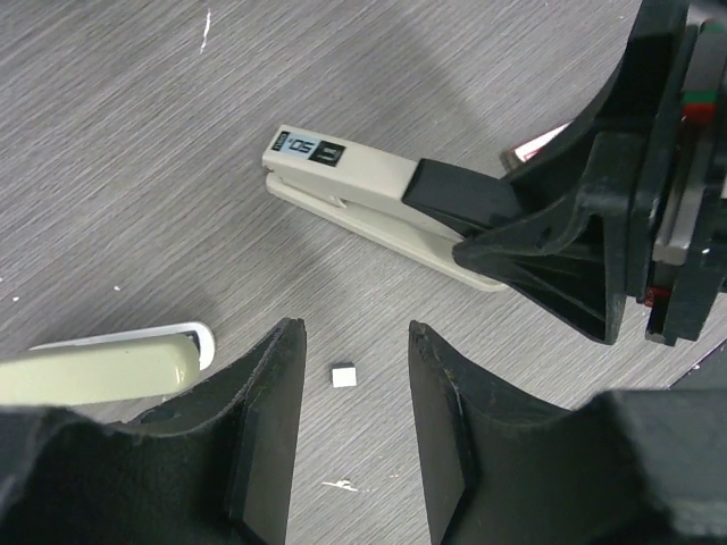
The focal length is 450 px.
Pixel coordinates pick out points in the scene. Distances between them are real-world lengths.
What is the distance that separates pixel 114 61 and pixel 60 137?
53 millimetres

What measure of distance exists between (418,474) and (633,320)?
0.184 meters

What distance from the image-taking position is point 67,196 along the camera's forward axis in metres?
0.255

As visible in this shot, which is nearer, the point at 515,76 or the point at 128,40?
the point at 128,40

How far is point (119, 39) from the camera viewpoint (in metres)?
0.252

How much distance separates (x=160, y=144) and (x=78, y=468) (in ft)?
0.855

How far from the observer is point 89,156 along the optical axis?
10.03 inches

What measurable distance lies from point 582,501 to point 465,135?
0.889 feet

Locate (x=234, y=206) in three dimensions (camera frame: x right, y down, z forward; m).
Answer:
(-0.078, -0.041, 0.268)

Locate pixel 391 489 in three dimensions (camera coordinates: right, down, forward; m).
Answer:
(0.018, 0.144, 0.296)

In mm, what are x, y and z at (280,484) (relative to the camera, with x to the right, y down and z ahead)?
(-20, 49, 103)

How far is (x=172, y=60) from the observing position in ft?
0.844

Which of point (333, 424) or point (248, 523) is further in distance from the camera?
point (333, 424)

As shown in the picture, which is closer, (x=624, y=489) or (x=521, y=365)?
(x=624, y=489)

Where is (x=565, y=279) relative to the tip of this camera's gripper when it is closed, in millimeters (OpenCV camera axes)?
(85, -16, 32)

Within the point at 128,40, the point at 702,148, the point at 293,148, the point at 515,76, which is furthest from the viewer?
the point at 515,76

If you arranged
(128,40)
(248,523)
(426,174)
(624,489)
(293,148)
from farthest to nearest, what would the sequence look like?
1. (128,40)
2. (293,148)
3. (426,174)
4. (248,523)
5. (624,489)

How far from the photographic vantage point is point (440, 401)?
0.089 meters

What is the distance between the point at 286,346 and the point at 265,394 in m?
0.029

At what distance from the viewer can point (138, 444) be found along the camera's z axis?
1.69 inches

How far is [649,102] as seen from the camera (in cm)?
14.2

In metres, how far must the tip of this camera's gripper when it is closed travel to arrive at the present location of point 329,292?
0.132

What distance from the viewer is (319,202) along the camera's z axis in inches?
10.11

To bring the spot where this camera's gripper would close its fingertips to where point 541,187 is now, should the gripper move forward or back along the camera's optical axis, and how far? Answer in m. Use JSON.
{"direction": "forward", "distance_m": 0.049}

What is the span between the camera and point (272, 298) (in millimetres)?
276

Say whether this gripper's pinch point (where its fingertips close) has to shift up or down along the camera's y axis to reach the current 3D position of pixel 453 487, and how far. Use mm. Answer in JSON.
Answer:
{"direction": "down", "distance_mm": 19}
